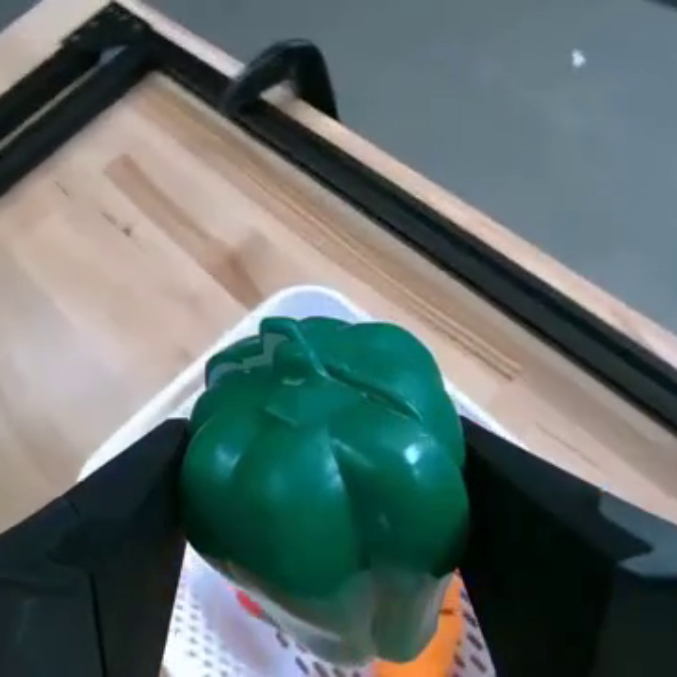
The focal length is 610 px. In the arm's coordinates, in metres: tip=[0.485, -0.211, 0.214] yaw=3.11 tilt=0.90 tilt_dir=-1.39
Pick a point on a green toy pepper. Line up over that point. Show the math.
Green toy pepper: at (328, 461)
Going straight down, the gripper lands at: (322, 442)
Offset right in the picture ~ 0.004 m
Offset up in the picture ~ -0.013 m
Picture right, in the arm's axes = (cos(yaw), sin(yaw)) = (cos(3.11), sin(3.11)) = (-1.000, 0.032)
Picture up, in the arm's axes = (-sin(yaw), cos(yaw)) = (-0.032, -1.000)
Move = offset right * picture right + offset up * picture up = 0.004 * (-1.000, 0.032) + (-0.013) * (-0.032, -1.000) = (-0.004, 0.013) m
New position = tip + move = (0.485, -0.211) + (-0.004, 0.013) = (0.481, -0.198) m
Length of the move = sqrt((-0.004)**2 + 0.013**2) = 0.014 m
Lined up to begin with (within 0.02 m)? 0.014 < 0.02, so yes
